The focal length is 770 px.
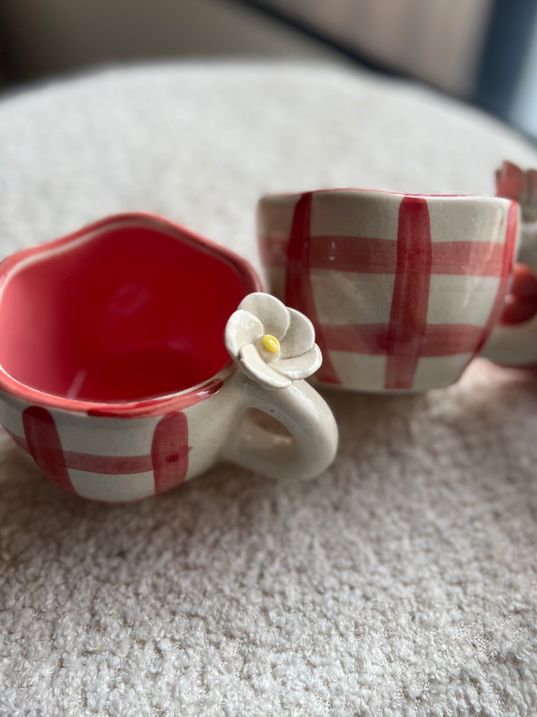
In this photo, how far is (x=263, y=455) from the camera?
1.21ft

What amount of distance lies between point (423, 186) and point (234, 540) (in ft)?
1.05

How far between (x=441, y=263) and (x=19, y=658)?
25 centimetres

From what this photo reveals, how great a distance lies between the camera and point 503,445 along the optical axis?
16.9 inches

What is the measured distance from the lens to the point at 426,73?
1006 mm

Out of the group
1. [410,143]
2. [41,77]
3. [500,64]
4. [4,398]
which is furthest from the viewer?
[41,77]

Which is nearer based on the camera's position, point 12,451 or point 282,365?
point 282,365

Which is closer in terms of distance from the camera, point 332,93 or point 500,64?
point 332,93

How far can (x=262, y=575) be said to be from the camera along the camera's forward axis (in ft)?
1.20

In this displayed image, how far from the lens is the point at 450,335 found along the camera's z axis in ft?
1.20

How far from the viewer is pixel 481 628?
348 millimetres

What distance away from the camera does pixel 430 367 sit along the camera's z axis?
377mm

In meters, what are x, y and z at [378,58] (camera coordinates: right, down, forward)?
(0.14, -0.39, 0.99)

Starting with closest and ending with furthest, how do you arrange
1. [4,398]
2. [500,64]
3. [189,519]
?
[4,398] → [189,519] → [500,64]

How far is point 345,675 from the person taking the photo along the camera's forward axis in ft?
1.08

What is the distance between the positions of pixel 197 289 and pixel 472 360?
6.1 inches

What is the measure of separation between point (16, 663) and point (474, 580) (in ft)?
0.69

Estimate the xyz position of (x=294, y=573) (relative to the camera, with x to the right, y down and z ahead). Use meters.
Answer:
(0.01, 0.10, 0.37)

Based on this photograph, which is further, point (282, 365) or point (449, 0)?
point (449, 0)

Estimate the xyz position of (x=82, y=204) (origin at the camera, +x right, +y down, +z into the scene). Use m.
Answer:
(-0.13, -0.11, 0.55)

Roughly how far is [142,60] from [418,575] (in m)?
1.03

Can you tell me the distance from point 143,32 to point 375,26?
1.14ft

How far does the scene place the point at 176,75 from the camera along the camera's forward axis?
2.24ft
